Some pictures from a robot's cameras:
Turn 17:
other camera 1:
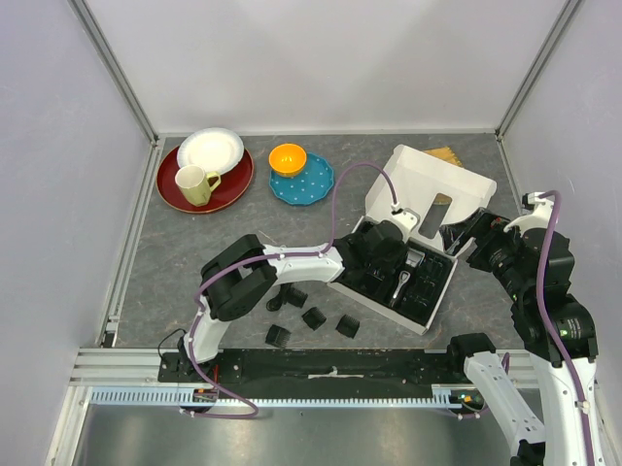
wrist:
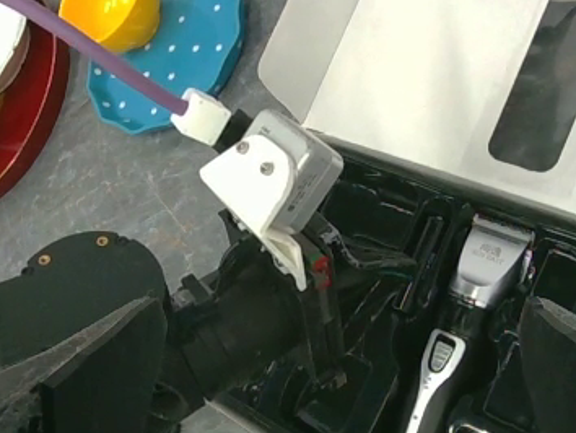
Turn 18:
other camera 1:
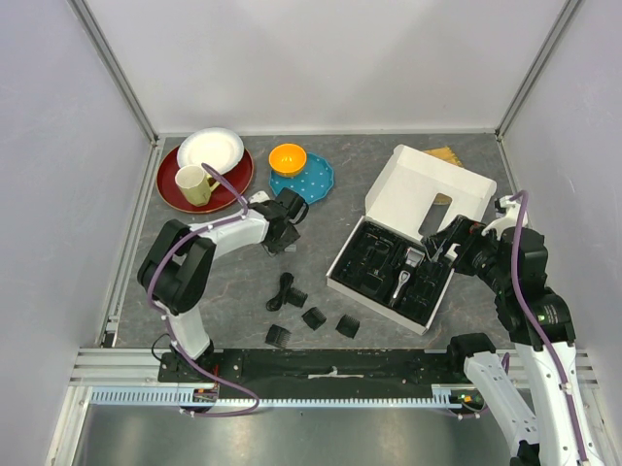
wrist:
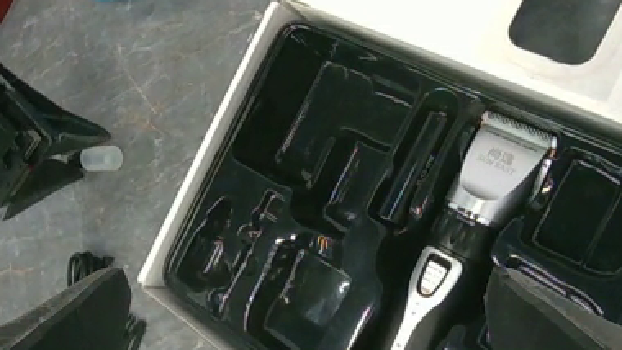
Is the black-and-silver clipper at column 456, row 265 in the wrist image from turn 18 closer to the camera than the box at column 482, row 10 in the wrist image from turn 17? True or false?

True.

